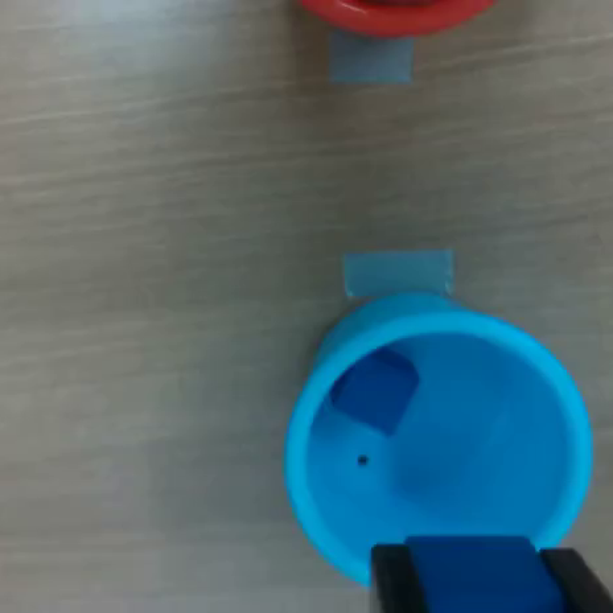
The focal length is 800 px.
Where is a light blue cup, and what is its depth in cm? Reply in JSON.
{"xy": [488, 455], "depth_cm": 32.5}
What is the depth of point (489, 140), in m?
0.315
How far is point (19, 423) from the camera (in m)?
0.336
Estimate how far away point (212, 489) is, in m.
0.344
